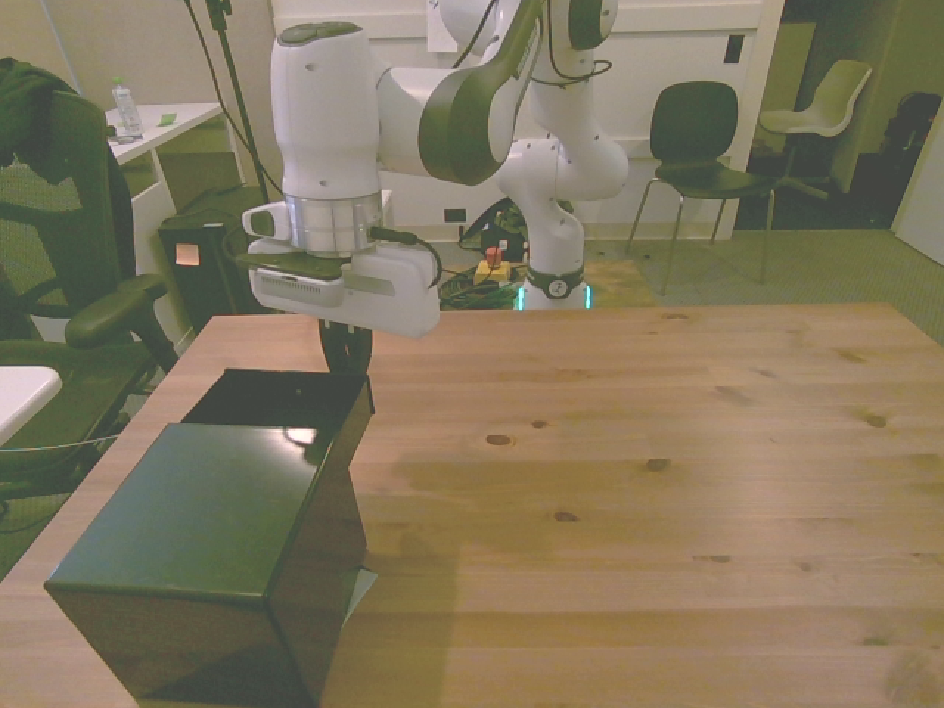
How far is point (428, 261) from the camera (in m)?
0.504
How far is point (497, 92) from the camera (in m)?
0.493
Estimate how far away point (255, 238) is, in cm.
54.6
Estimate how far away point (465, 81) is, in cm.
47.9
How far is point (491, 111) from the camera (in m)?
0.486
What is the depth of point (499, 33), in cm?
55.1
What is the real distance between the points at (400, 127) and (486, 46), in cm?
20.3
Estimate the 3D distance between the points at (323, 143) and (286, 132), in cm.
3.2
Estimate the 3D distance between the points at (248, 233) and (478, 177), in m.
0.220
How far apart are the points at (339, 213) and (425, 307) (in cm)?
10.7
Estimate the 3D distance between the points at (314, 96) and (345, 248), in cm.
12.1
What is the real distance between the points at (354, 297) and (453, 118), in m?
0.179
